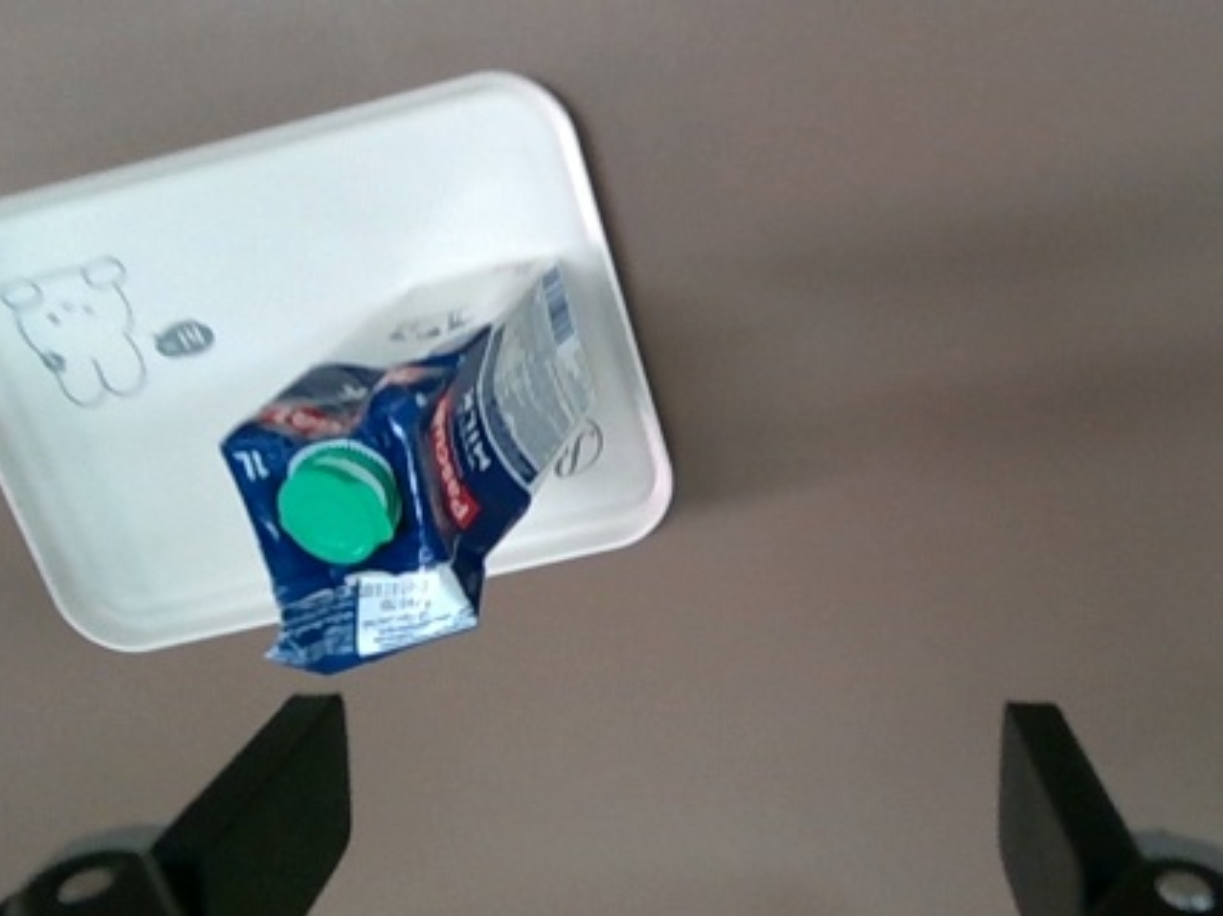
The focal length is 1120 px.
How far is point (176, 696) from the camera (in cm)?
55.9
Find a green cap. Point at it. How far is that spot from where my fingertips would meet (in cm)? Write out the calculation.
Where the fingertips would meet: at (686, 730), depth ≈ 16.4 cm
Green cap: at (340, 506), depth ≈ 30.9 cm
Forward = object depth - fingertip depth = 30.9 - 16.4 = 14.5 cm
Right of the fingertips ≈ -10.6 cm
Down from the fingertips ≈ -0.9 cm
Total distance = sqrt(forward^2 + right^2 + down^2) = sqrt(14.5^2 + (-10.6)^2 + (-0.9)^2) = 18.0 cm
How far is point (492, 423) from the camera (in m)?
0.38
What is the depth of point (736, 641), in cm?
54.2
